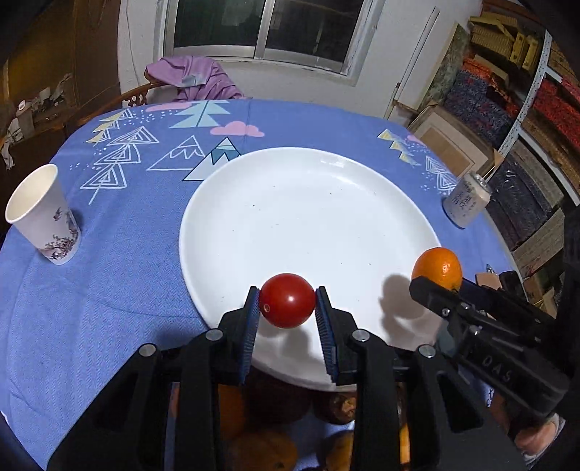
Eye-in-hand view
Operator: Tell me the depth offset from the spot at (147, 363) to the spot at (150, 96).
Robot: Looks like 80.6 cm.
Operator: Tell me the depth offset from the spot at (281, 382) to the spot at (278, 250).
Robot: Looks like 8.6 cm.
Operator: Tell me the depth offset from the spot at (115, 151) to the spot at (349, 70).
Robot: Looks like 79.8 cm.
Operator: I want to know how far the spot at (174, 161) is from the camera.
Robot: About 25.7 cm.
Operator: how far is the spot at (278, 250) from the spot at (174, 161) in real life
Robot: It comes to 19.1 cm.
